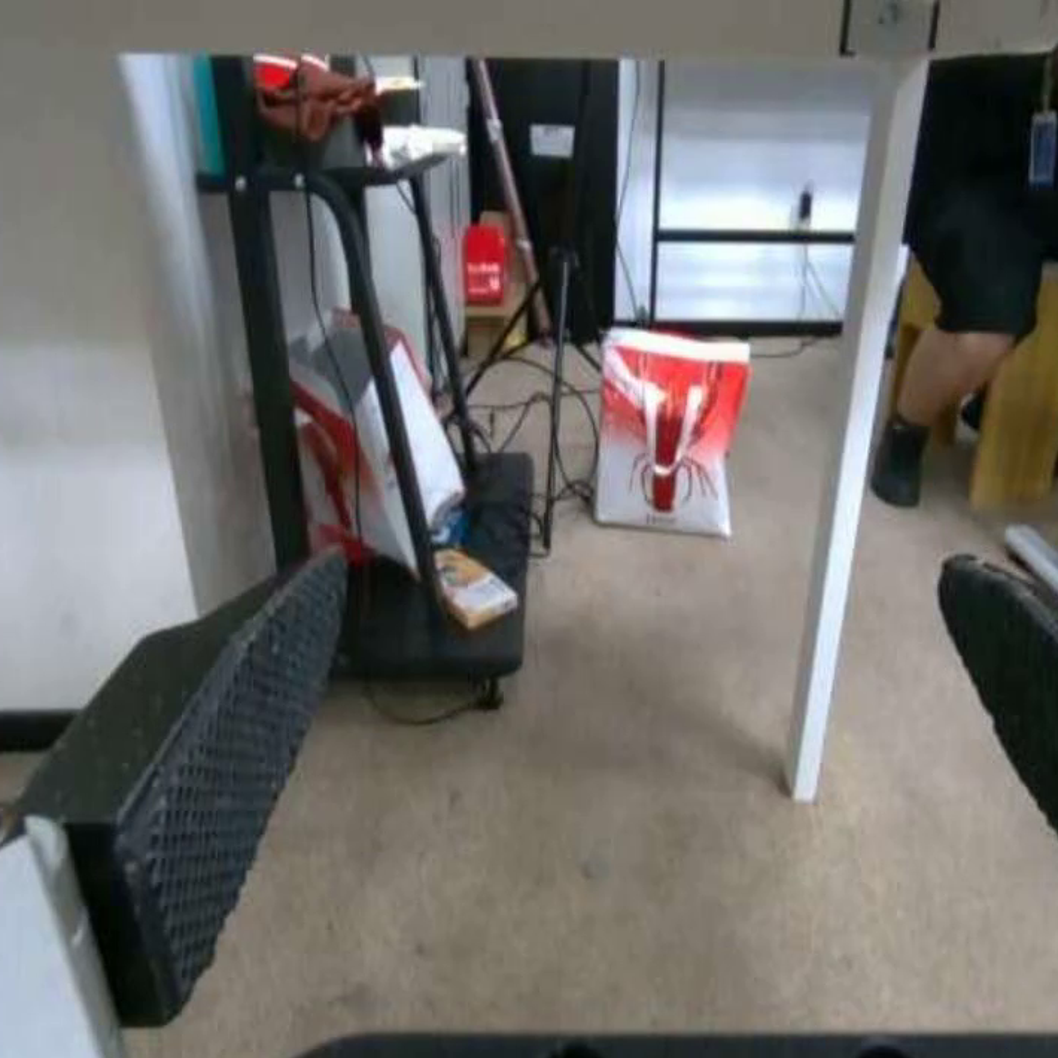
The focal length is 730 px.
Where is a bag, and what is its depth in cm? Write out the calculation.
Position in the image: (672, 392)
Opposite edges: (601, 425), (730, 438)
Span in the image = sqrt((730 - 601)^2 + (438 - 425)^2) = 130 px
Actual span: about 26.2 cm
Depth = focal length * actual span / span in the image = 730 * 26.2 / 130 = 147.1 cm
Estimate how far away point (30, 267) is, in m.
0.801
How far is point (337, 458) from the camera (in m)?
1.095
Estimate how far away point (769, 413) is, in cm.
219.1
